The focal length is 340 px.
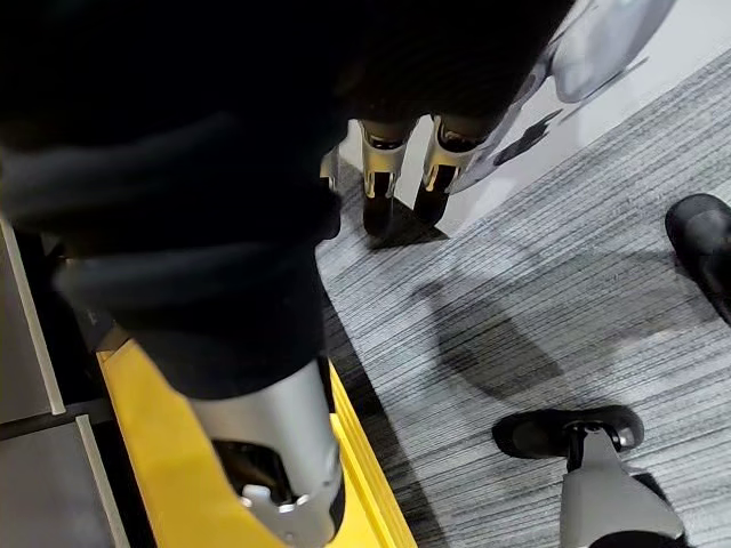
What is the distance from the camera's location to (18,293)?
0.821 metres

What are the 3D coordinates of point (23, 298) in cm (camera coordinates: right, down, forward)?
(-79.0, 2.9, 81.8)

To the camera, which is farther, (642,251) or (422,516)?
(422,516)

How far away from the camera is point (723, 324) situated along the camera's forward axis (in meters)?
0.406

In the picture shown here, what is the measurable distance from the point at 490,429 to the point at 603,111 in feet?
1.509

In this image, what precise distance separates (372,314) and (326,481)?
538 mm

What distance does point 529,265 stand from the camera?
489 mm

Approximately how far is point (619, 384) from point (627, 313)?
0.307ft

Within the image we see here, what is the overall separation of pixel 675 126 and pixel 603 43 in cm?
32.0

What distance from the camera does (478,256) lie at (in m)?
0.519

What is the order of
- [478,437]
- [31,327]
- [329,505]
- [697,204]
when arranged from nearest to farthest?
[329,505], [697,204], [478,437], [31,327]

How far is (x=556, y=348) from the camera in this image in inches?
18.74

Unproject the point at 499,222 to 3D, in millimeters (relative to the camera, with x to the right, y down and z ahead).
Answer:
(210, -94, 504)

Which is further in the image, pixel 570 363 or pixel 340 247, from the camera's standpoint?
pixel 340 247

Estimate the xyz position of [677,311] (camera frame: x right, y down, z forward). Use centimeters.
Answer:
(39.8, 3.1, 42.4)

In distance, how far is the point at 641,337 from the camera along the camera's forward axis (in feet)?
1.443

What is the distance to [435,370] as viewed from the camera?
1.806 ft

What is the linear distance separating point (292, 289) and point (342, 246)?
58.2cm

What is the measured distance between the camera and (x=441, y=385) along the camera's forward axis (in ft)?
1.794

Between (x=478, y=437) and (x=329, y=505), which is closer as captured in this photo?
(x=329, y=505)

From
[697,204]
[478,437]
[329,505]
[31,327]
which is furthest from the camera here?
[31,327]

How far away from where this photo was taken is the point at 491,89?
0.210ft

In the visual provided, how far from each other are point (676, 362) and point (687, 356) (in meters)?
0.013
